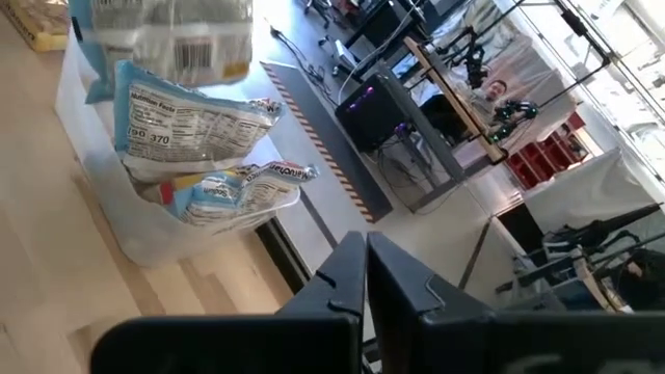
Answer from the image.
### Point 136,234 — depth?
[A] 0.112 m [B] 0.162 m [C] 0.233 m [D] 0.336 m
C

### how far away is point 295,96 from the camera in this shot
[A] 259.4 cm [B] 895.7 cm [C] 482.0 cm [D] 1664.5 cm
A

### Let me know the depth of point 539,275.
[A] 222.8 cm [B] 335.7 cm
B

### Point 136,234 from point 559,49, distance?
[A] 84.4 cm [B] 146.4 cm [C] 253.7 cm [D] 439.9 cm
D

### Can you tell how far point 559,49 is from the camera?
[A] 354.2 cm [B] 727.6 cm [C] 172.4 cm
A

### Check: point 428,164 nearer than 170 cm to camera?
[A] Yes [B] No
B

